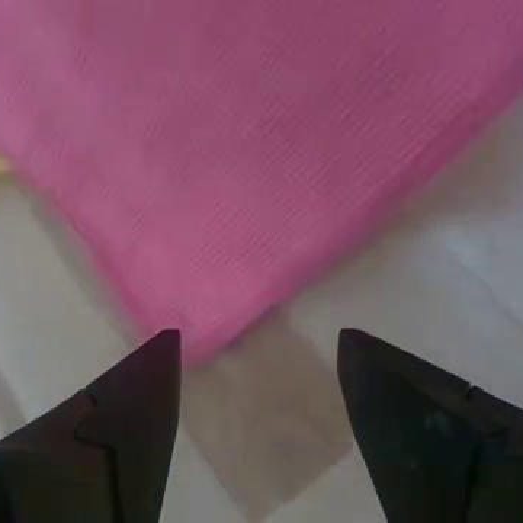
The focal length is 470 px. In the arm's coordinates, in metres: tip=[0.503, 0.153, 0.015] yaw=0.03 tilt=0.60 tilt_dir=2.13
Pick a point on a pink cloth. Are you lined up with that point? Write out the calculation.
Pink cloth: at (224, 128)
Where the gripper would land if lowered straight down: (282, 342)
Error right in the image ≈ -0.015 m
Error up in the image ≈ 0.062 m
Image right, in the arm's axes = (cos(yaw), sin(yaw)) = (cos(0.03), sin(0.03)) = (1.000, 0.030)
Image up, in the arm's axes = (-sin(yaw), cos(yaw)) = (-0.030, 1.000)
Move = error right × image right + error up × image up = -0.015 × (1.000, 0.030) + 0.062 × (-0.030, 1.000) = (-0.017, 0.062) m
Goal = tip + move = (0.503, 0.153) + (-0.017, 0.062) = (0.486, 0.215) m
Distance to move = √((-0.017)² + 0.062²) = 0.064 m
Lined up (within 0.02 m)? 0.064 ≥ 0.02, so no
